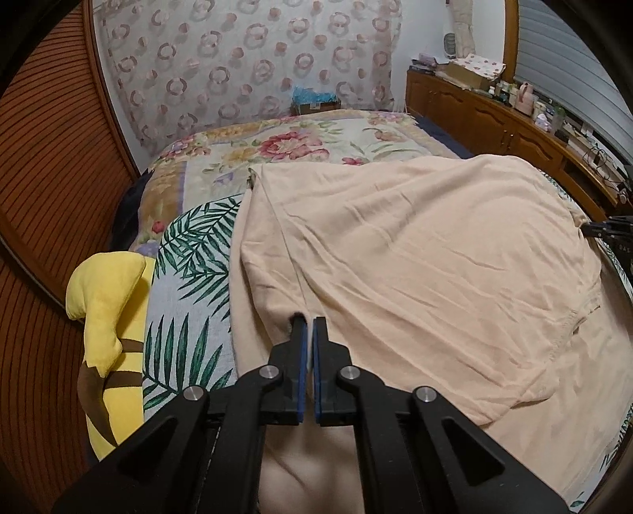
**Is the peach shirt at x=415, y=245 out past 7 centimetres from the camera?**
yep

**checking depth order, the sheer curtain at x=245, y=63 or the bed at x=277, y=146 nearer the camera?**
the bed

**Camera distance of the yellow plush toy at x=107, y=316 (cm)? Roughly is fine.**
22 centimetres

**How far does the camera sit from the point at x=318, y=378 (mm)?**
76 millimetres

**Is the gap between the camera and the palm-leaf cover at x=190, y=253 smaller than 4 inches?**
nope

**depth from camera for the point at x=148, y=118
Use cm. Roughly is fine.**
128 centimetres

